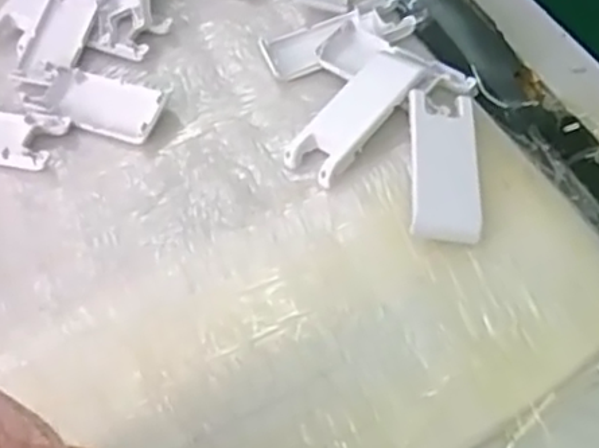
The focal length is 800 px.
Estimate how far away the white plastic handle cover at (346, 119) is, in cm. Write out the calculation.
Edge pixels: (398, 55), (292, 169)
Physical size ≈ 9.7 cm
Size in the image = √((398 − 292)² + (169 − 55)²) = 156 px
Depth = focal length × physical size / size in the image = 800 × 9.7 / 156 = 49.7 cm
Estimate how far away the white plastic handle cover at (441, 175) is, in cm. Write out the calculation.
Edge pixels: (459, 95), (462, 244)
Physical size ≈ 8.7 cm
Size in the image = √((462 − 459)² + (244 − 95)²) = 149 px
Depth = focal length × physical size / size in the image = 800 × 8.7 / 149 = 46.7 cm
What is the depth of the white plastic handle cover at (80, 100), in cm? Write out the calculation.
Edge pixels: (12, 77), (161, 115)
Physical size ≈ 10.3 cm
Size in the image = √((161 − 12)² + (115 − 77)²) = 154 px
Depth = focal length × physical size / size in the image = 800 × 10.3 / 154 = 53.5 cm
